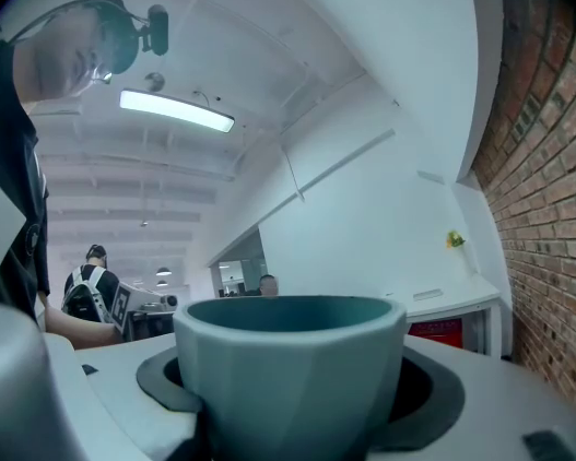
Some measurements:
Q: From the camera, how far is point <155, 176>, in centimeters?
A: approx. 273 cm
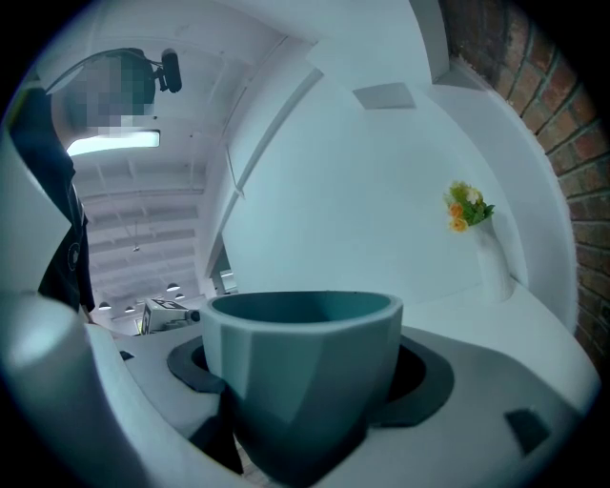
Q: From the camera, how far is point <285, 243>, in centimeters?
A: approx. 101 cm
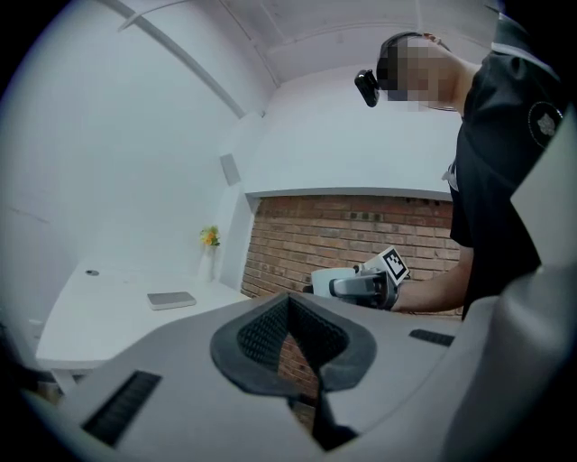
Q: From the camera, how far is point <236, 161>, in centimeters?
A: approx. 85 cm
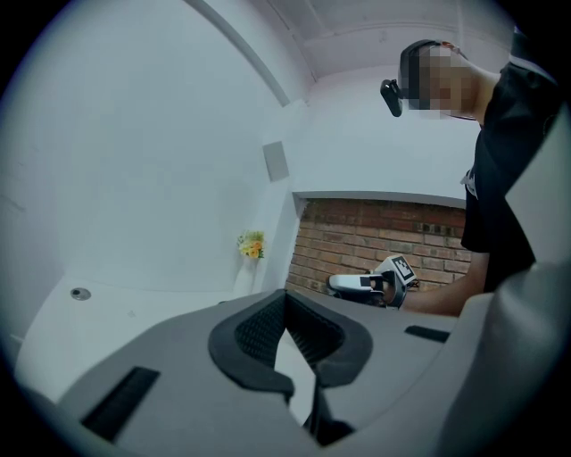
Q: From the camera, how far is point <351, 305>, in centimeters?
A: approx. 8 cm
